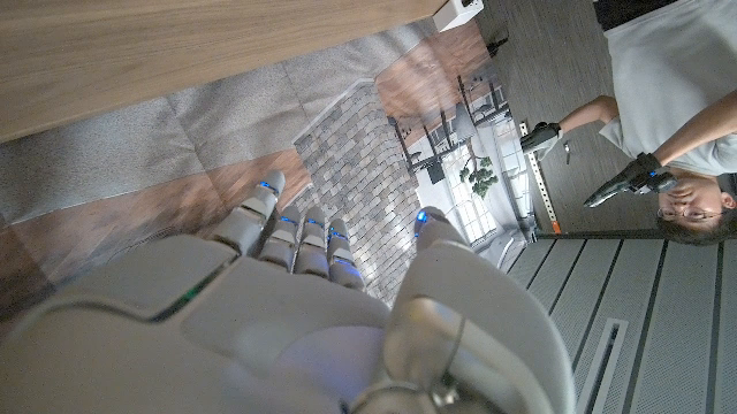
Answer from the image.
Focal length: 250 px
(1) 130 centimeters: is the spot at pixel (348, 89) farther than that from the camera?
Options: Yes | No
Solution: No
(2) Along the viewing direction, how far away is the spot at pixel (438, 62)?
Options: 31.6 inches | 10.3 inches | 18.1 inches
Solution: 31.6 inches
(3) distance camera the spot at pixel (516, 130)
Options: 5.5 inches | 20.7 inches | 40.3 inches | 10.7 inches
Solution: 40.3 inches
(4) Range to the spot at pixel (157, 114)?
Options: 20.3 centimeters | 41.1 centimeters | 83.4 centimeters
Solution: 41.1 centimeters
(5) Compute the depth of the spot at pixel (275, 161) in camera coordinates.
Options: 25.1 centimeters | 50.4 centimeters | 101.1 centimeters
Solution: 50.4 centimeters
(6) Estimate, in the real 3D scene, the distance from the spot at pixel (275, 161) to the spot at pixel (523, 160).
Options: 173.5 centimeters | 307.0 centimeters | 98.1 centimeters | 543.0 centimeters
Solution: 98.1 centimeters
